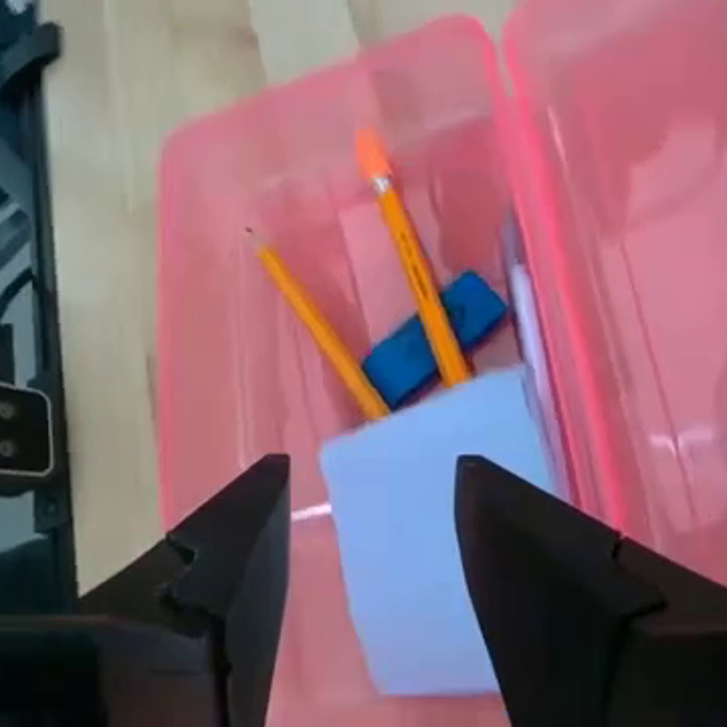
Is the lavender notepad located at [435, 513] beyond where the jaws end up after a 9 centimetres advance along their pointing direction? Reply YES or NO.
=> NO
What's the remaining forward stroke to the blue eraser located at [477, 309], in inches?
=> approximately 4.1 inches
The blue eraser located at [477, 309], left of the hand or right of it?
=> right
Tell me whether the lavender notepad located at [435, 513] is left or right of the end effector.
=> right
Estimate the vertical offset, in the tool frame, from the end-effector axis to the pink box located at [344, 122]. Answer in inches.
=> 2.2 inches up
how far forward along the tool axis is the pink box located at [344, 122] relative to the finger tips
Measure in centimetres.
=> approximately 18.9 centimetres
